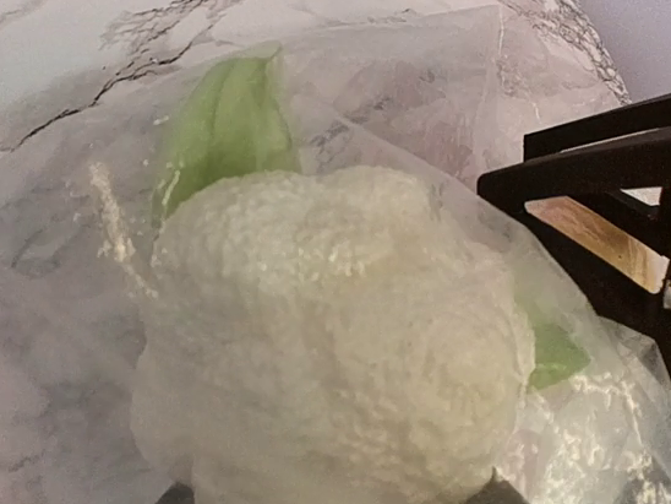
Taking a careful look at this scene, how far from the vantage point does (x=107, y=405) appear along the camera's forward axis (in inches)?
4.65

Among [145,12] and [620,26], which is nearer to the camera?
[145,12]

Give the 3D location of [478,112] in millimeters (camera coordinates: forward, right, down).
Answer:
(223, 83, -82)

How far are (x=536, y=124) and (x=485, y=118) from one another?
0.179 feet

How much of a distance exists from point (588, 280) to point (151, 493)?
15.4 cm

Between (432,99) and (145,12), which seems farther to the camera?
(432,99)

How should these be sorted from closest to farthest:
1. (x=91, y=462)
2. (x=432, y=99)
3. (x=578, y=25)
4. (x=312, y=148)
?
(x=91, y=462)
(x=312, y=148)
(x=432, y=99)
(x=578, y=25)

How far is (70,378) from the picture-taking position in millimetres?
115

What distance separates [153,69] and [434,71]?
0.148 meters

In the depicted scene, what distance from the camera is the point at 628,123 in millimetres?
118

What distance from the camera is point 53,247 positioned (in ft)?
0.393

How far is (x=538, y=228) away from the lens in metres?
0.107

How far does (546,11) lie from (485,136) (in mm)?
210

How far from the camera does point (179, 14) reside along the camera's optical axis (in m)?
0.155

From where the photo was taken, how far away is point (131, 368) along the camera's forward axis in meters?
0.125

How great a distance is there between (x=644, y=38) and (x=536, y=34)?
202mm

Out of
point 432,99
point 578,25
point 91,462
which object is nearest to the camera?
point 91,462

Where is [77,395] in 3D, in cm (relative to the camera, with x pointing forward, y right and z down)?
(11.4, -8.7, 4.8)

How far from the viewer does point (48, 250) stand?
119mm

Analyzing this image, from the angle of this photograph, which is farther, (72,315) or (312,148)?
(312,148)

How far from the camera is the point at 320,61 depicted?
7.13 inches

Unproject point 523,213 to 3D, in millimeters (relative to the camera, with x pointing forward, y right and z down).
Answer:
(111, 54, -11)
